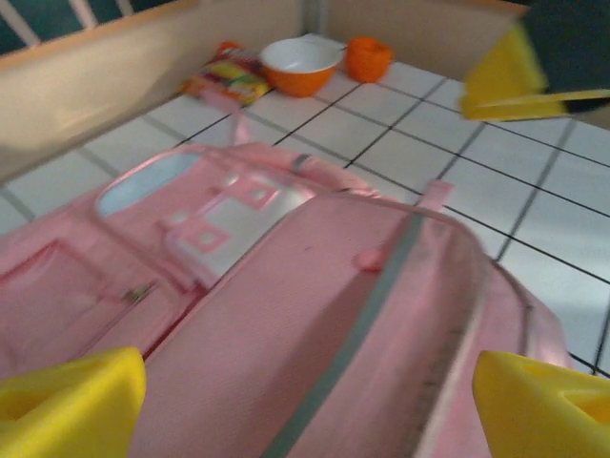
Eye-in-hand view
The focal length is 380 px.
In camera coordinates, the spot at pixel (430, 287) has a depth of 211 mm.
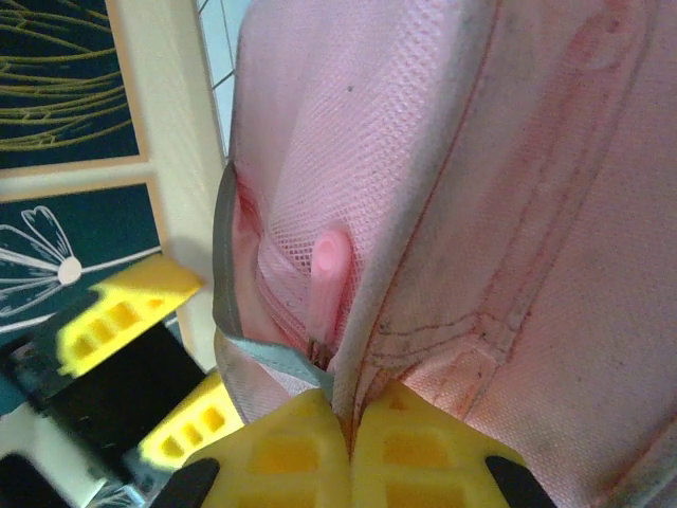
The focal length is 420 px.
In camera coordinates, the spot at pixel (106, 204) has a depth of 639 mm.
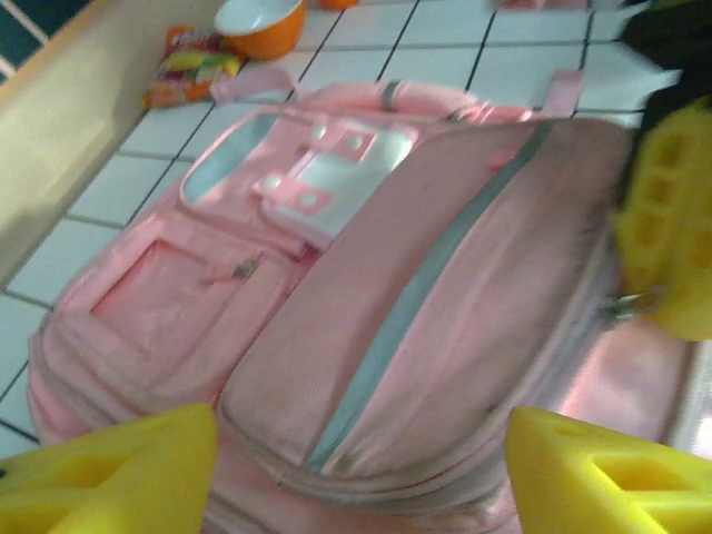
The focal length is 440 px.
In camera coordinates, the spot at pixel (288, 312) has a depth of 223 mm.
